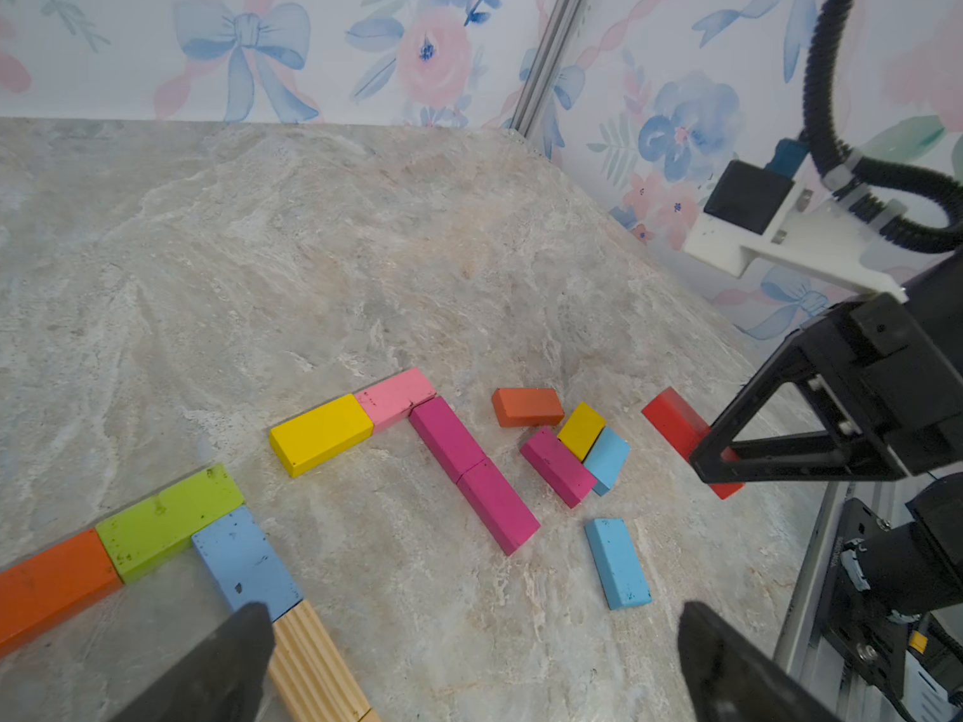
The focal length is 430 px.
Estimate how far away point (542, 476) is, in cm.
33.3
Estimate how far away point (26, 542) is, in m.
0.204
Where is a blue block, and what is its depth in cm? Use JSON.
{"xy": [251, 574], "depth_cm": 21.5}
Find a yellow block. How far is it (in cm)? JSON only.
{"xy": [310, 439], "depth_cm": 27.0}
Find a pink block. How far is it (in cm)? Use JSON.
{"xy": [546, 453], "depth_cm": 33.1}
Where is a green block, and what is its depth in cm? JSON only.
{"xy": [145, 534], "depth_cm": 21.0}
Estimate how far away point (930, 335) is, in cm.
16.3
